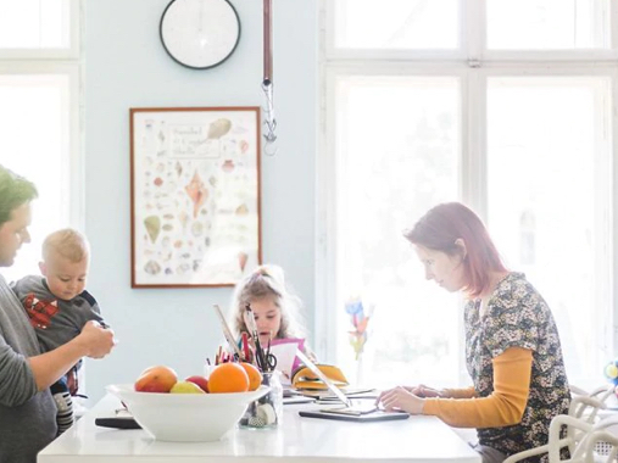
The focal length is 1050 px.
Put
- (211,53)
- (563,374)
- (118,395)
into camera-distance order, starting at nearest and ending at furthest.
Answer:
(118,395), (563,374), (211,53)

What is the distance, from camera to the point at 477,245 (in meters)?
2.90

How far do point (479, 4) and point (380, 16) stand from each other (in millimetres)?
440

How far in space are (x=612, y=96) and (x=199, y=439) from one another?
10.3ft

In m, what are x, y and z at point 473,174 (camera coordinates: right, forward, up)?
(0.73, 4.73, 0.25)

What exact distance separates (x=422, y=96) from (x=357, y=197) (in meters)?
0.54

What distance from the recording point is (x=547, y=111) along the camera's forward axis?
4.78m

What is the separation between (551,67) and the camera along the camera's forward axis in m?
4.73

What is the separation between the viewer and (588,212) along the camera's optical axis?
4786 mm

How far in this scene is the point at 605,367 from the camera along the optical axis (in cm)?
472

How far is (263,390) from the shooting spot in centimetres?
232

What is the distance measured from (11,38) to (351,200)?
168 centimetres

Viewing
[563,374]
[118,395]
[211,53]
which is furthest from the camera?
[211,53]

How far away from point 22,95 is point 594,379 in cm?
286

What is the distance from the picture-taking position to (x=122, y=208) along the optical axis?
4.48 metres

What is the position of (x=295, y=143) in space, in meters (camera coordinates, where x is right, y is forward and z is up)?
(-0.06, 4.48, 0.38)

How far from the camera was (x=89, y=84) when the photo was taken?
4.49 metres

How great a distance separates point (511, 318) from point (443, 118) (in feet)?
7.07

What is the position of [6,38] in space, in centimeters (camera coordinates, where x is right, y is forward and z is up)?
(-135, 466, 86)

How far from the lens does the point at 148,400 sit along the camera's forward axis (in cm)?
216

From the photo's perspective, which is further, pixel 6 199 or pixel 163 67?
pixel 163 67

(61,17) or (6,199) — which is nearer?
(6,199)

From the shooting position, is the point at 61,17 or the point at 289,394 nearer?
the point at 289,394
